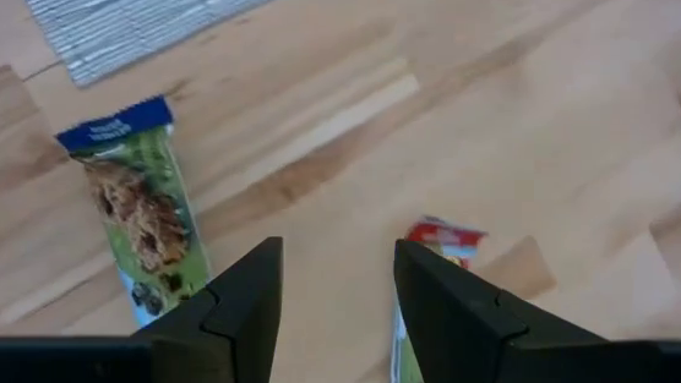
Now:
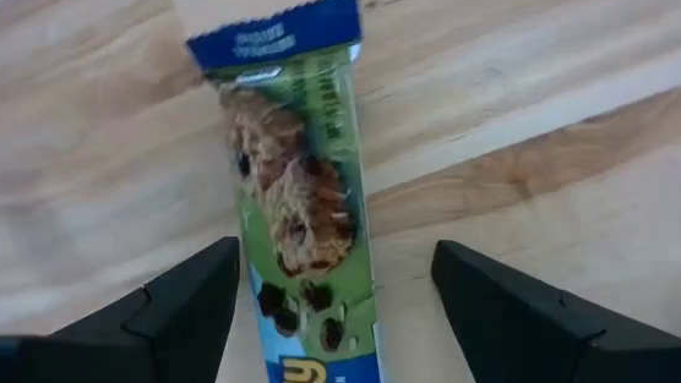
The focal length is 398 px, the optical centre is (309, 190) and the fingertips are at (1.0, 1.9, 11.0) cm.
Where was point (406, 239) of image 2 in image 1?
[225, 237]
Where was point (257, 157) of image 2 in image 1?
[116, 201]
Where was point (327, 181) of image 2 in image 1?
[165, 209]
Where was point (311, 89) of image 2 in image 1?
[146, 155]
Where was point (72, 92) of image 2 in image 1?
out of view
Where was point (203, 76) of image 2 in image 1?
[69, 155]
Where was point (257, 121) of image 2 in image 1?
[113, 179]
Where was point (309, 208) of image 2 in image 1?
[156, 227]
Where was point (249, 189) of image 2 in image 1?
[114, 222]
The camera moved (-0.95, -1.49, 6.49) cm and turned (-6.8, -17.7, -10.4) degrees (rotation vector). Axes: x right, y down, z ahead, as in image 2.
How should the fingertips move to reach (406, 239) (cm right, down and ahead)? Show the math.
In image 1: (225, 237)
Lens distortion: small
With the camera's turn undone = (225, 237) rotated by (6.8, 17.7, 10.4) degrees = (346, 185)
Parallax in x = 346 - 406 = -60 px
Pixels from centre = 346 - 309 = 37 px
Depth = (focal length * move right - pixels from centre * move ahead) / parallax = (398 * (-0.95) - 37 * 6.49) / (-60) = (-378.1 - 240.13) / (-60) = -618.23 / (-60) = 10.3 cm
Right of the camera = (x - centre x) * depth / focal length = (406 - 309) * 10.3 / 398 = 2.5 cm
Down from the camera = (y - centre y) * depth / focal length = (239 - 190) * 10.3 / 398 = 1.3 cm
Offset = (right, down, depth) - fingertips = (2.5, 1.3, 10.3) - (1.0, 1.9, 11.0) = (1.5, -0.6, -0.7) cm
Between the fingers? yes
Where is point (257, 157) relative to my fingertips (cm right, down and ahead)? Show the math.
In image 1: (116, 201)
Lens distortion: small
With the camera's turn undone = (116, 201) rotated by (6.8, 17.7, 10.4) degrees = (256, 133)
Parallax in y = 133 - 157 = -24 px
Pixels from centre = 133 - 190 = -57 px
Depth = (focal length * move down - pixels from centre * move ahead) / parallax = (398 * (-1.49) - (-57) * 6.49) / (-24) = (-593.02 - (-369.93)) / (-24) = -223.09 / (-24) = 9.3 cm
Right of the camera = (x - centre x) * depth / focal length = (257 - 309) * 9.3 / 398 = -1.2 cm
Down from the camera = (y - centre y) * depth / focal length = (157 - 190) * 9.3 / 398 = -0.8 cm
Offset = (right, down, depth) - fingertips = (-1.2, -0.8, 9.3) - (1.0, 1.9, 11.0) = (-2.2, -2.7, -1.7) cm
Between the fingers? no
